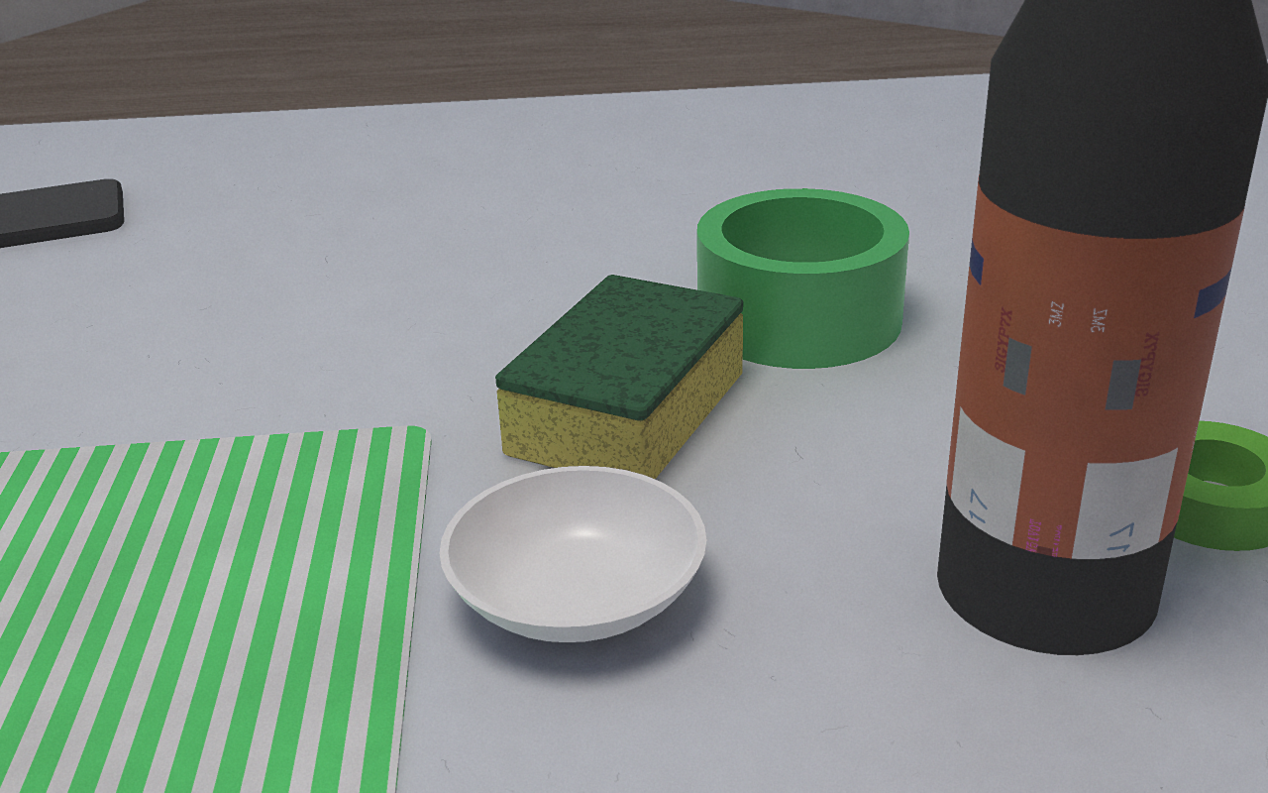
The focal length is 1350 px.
the sponge at 621,377 observed depth (centimeters):
53.8
the bowl at 573,552 minus the surface at 1247,14 depth (centimeters):
13.8
the surface at 1174,95 depth estimate (centimeters):
35.2
the surface at 1009,396 or the surface at 578,9 nearer camera:
surface at 1009,396
the surface at 457,395 depth from viewpoint (centimeters):
60.7
the surface at 1179,21 compared to the surface at 750,338, nearer:
surface at 1179,21
distance from the surface at 1174,95 to the sponge at 621,377 (centimeters):
24.7
